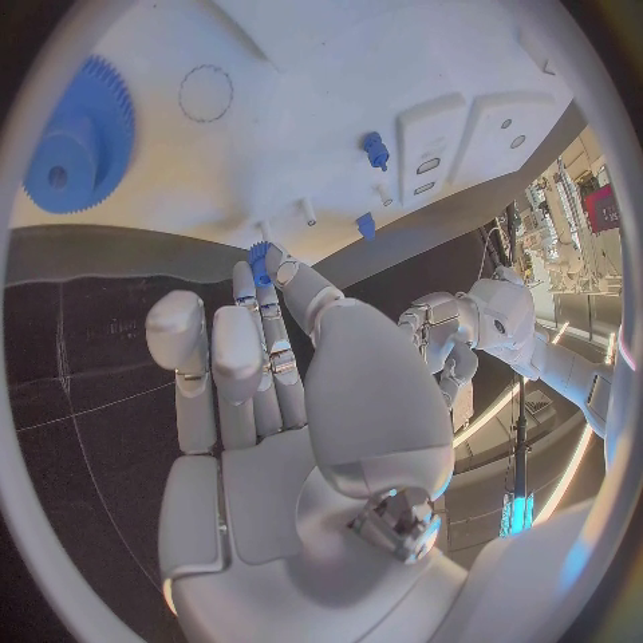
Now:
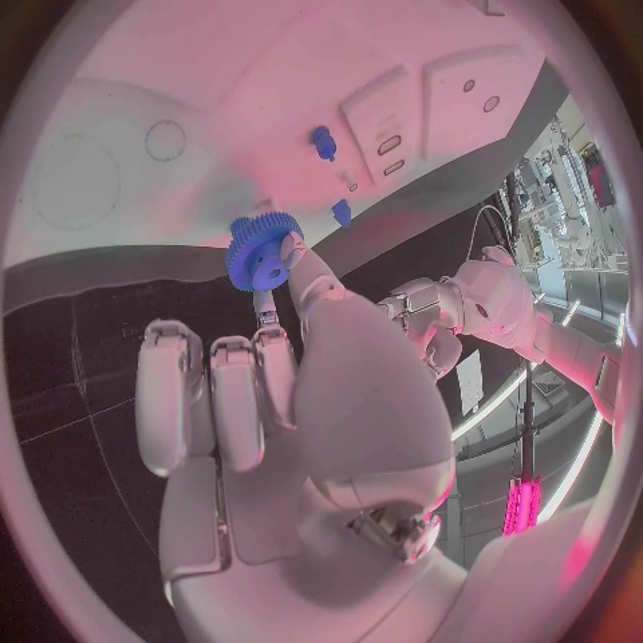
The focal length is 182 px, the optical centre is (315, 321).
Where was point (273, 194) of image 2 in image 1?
[307, 196]
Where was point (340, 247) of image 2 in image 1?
[351, 260]
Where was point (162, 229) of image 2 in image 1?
[176, 214]
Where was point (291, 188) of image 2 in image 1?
[327, 192]
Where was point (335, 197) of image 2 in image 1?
[364, 209]
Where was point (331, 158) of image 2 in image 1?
[383, 167]
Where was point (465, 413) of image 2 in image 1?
[456, 430]
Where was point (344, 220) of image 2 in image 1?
[368, 232]
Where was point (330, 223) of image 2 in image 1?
[352, 233]
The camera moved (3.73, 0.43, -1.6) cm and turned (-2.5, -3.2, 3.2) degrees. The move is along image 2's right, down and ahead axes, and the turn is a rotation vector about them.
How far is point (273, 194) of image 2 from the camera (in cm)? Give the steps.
Same point in image 1: (307, 196)
Lens distortion: too large to triangulate
Estimated depth ≈ 15.9 cm
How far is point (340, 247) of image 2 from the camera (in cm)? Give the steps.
Same point in image 1: (351, 260)
Lens distortion: too large to triangulate
Estimated depth ≈ 40.5 cm
